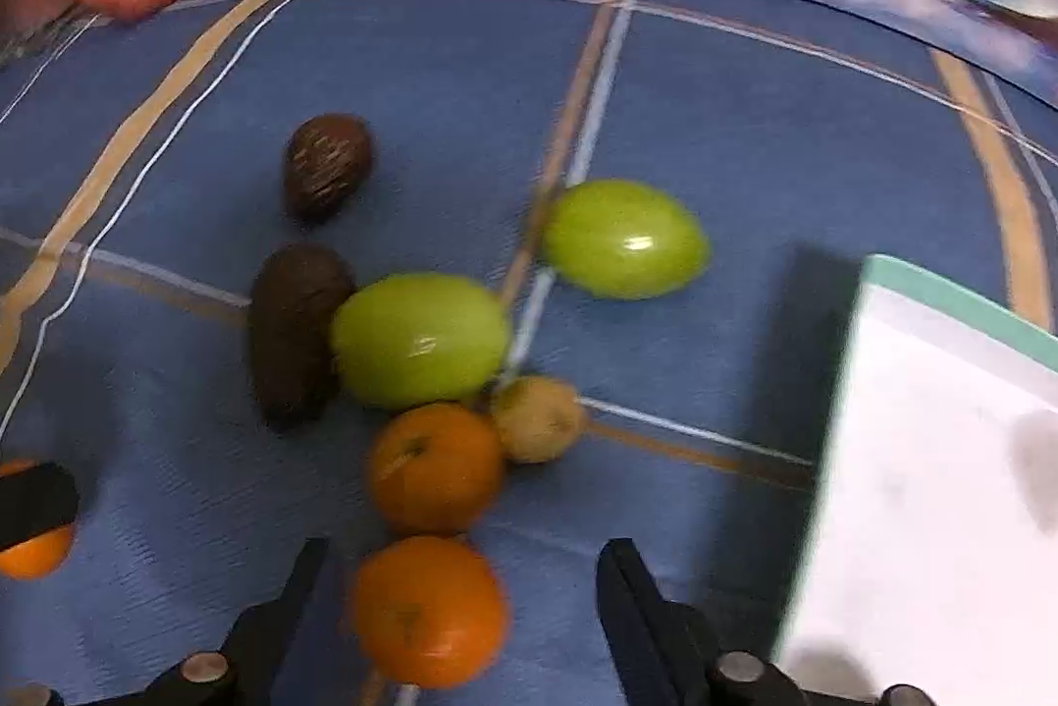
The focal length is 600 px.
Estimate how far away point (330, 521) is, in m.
0.173
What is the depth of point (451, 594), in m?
0.134
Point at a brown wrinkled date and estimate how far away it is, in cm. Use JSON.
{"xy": [328, 159], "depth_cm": 20.6}
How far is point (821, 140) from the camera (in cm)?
20.8
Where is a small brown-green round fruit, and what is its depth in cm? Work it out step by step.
Location: (541, 416)
Opposite edges: (523, 376), (554, 459)
Apparent size = √((554 - 523)² + (459 - 376)²) = 89 px
True size ≈ 2.4 cm
Depth = focal length × true size / apparent size = 600 × 2.4 / 89 = 16.2 cm
